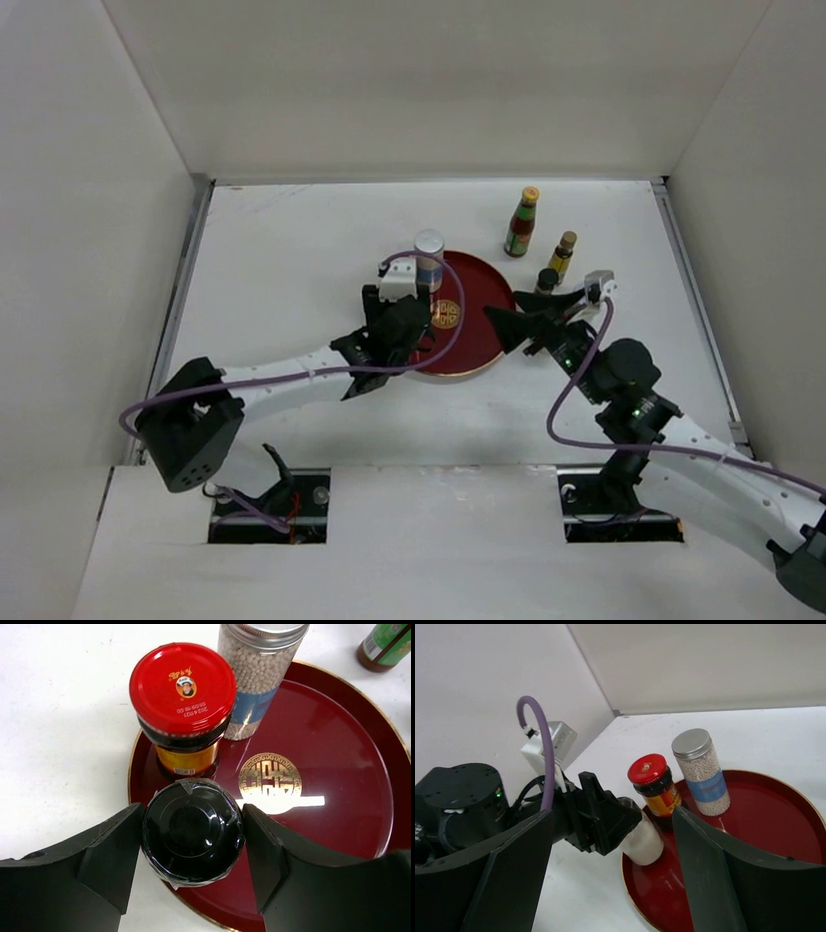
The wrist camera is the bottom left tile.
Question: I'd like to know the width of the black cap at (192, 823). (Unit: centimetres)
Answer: 5.3

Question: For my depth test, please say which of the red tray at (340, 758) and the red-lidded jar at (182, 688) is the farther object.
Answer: red tray

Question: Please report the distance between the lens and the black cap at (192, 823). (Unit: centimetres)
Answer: 12.5

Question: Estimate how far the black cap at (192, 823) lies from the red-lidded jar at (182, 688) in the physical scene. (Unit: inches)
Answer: 3.2

